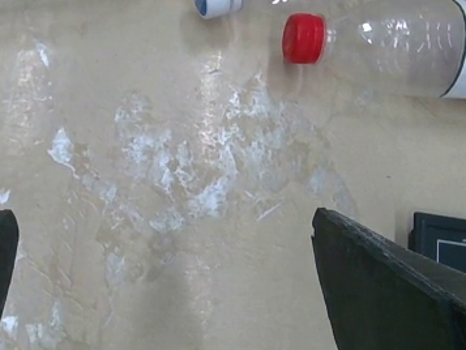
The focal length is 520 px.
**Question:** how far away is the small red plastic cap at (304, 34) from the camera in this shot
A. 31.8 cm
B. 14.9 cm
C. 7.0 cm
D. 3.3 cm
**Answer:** A. 31.8 cm

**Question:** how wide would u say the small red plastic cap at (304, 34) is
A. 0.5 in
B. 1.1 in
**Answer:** B. 1.1 in

